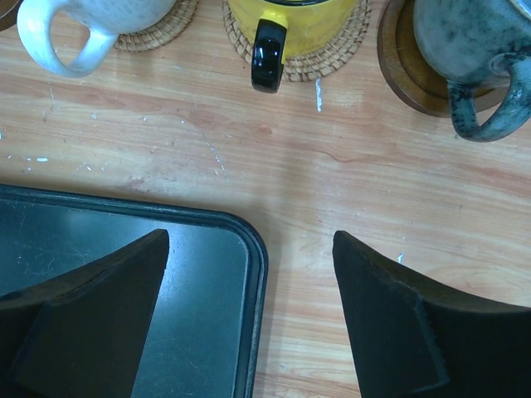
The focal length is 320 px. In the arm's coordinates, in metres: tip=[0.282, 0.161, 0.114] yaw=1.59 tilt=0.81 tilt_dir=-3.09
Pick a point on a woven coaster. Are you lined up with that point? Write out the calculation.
Woven coaster: pixel (162, 28)
Going straight down, the gripper lands at: (258, 215)
Gap right in the image ~ -0.071 m
Gap up in the image ~ 0.137 m
Image right, in the arm's axes = (cos(yaw), sin(yaw)) = (cos(1.59), sin(1.59)) = (-0.019, 1.000)
Image up, in the arm's axes = (-sin(yaw), cos(yaw)) = (-1.000, -0.019)
Move = gap right * image right + gap up * image up = -0.071 * (-0.019, 1.000) + 0.137 * (-1.000, -0.019) = (-0.136, -0.074) m
New position = tip + move = (0.282, 0.161) + (-0.136, -0.074) = (0.146, 0.087) m
Distance to move = sqrt((-0.136)**2 + (-0.074)**2) = 0.155 m
Lined up (within 0.02 m)? 0.155 >= 0.02, so no
